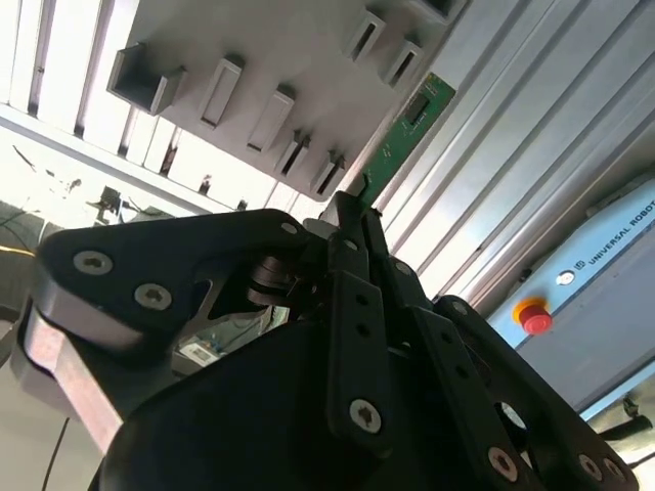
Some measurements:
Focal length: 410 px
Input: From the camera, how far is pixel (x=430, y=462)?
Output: around 7.1 cm
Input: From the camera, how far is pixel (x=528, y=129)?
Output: around 35.6 cm
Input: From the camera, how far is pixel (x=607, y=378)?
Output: around 48.6 cm
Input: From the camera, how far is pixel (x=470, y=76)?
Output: around 33.3 cm
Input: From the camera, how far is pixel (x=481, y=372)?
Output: around 10.9 cm
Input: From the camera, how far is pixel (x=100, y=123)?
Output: around 35.7 cm
